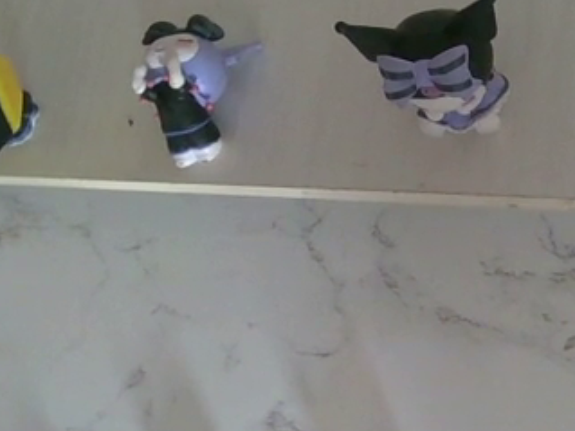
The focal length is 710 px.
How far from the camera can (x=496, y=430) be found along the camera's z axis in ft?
0.948

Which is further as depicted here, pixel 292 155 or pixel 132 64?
pixel 132 64

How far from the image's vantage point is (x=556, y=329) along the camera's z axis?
11.33 inches

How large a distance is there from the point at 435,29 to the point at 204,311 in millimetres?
203

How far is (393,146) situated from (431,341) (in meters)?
0.094

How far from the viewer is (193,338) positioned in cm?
37.0

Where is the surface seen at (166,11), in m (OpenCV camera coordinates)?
(-0.056, -0.096, 0.345)

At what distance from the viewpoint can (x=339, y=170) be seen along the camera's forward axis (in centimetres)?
28.0

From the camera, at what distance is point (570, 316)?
0.940 feet

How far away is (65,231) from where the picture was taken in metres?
0.429

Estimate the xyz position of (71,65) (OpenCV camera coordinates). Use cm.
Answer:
(-10.6, -7.4, 36.5)

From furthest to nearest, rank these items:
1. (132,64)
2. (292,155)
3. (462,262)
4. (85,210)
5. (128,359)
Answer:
(85,210) → (128,359) → (132,64) → (462,262) → (292,155)

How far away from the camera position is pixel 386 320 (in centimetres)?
32.4

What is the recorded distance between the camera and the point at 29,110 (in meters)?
0.347

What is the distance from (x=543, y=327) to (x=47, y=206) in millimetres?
297

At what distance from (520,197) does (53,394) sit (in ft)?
0.930

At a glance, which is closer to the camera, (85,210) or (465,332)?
(465,332)

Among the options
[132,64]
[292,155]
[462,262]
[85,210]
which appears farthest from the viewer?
[85,210]

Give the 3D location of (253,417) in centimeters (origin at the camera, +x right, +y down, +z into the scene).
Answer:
(-1.6, 9.7, 34.2)

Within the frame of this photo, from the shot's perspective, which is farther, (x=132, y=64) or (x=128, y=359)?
(x=128, y=359)

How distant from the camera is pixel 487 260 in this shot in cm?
30.9

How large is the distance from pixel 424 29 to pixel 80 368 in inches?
10.79

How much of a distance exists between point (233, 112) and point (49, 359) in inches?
7.61
